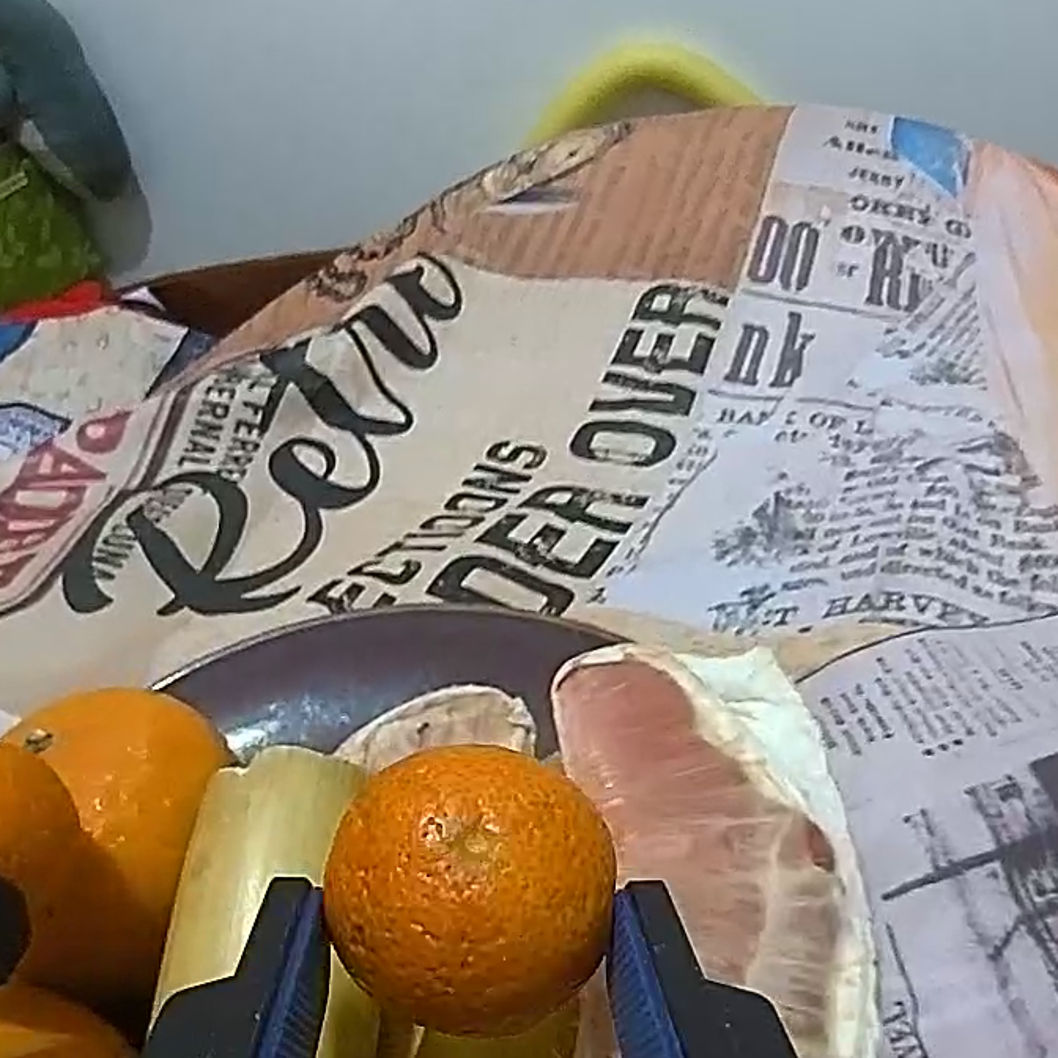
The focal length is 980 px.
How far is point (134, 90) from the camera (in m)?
1.337
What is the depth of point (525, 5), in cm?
111.5
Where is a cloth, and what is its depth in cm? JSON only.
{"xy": [832, 388], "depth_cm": 36.3}
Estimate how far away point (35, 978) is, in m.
0.149
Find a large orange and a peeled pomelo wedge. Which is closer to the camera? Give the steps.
Large orange: pixel (473, 871), depth ≈ 10.9 cm
Peeled pomelo wedge: pixel (701, 758), depth ≈ 16.0 cm
Comparison: 10.9 < 16.0
Closer: large orange
